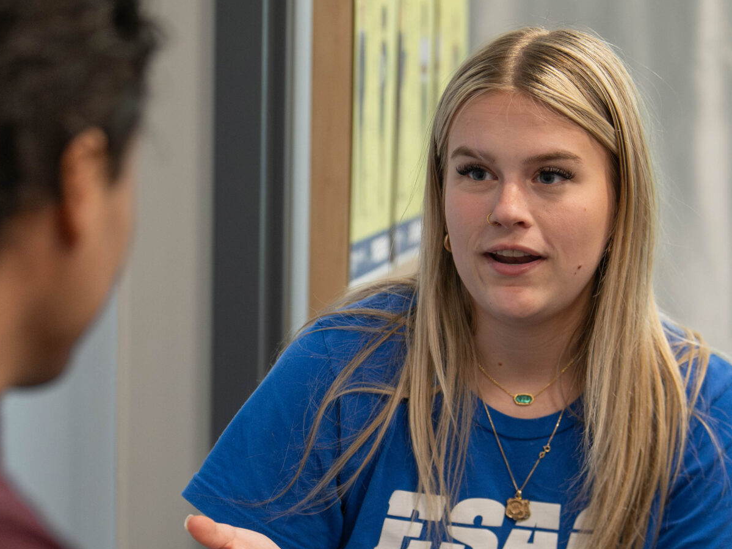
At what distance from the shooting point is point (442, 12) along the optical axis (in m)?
2.94

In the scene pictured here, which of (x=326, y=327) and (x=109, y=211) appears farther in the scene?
(x=326, y=327)

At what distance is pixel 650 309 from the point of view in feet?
5.87

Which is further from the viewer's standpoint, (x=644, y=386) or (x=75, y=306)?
(x=644, y=386)

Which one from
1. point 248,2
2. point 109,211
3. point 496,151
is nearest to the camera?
point 109,211

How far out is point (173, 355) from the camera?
93.5 inches

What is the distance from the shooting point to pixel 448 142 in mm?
1769

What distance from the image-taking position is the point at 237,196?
2.31m

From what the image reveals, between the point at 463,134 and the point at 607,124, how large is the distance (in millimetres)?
166

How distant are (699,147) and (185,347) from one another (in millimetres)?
1288

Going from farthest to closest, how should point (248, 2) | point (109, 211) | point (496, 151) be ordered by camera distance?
point (248, 2), point (496, 151), point (109, 211)

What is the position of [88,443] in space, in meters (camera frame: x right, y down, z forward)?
(-0.45, 0.27, 2.30)

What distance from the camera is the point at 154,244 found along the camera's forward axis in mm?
2366

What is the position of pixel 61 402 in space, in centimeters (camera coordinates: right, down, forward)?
(-47, 20, 220)

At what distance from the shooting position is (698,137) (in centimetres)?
311

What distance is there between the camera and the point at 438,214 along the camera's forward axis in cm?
181

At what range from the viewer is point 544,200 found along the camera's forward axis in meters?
1.69

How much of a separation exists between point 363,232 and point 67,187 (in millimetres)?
1922

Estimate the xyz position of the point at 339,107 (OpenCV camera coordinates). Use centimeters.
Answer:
(-5, -28, 246)

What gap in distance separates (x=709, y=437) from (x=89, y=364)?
1035 mm

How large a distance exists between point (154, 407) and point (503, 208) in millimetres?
924

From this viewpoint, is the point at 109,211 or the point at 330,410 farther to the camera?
the point at 330,410

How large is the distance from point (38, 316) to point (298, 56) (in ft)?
5.71
